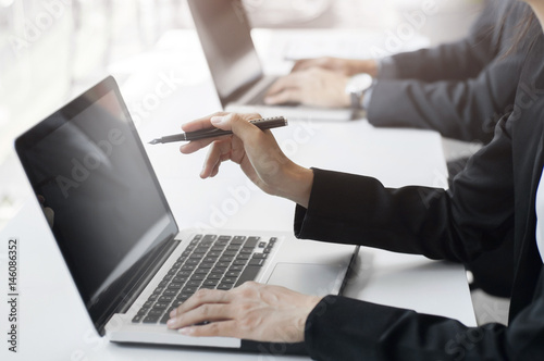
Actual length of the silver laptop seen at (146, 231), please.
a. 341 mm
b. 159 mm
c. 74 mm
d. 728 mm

a

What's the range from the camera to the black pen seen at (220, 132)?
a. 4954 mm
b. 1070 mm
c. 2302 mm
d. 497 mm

b

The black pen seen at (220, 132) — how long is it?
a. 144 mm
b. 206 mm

a

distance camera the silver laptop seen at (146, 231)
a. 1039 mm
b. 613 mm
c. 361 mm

a

